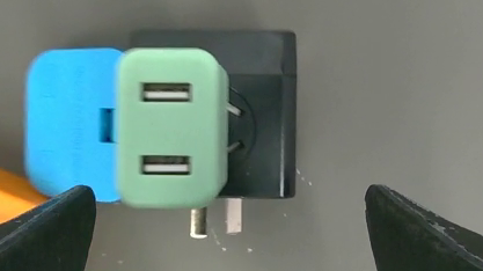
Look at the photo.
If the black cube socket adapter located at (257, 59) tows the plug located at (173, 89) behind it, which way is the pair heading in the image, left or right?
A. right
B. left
A
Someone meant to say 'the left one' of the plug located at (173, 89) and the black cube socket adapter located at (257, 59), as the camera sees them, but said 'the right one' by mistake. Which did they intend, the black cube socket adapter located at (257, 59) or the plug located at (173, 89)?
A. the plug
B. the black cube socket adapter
A
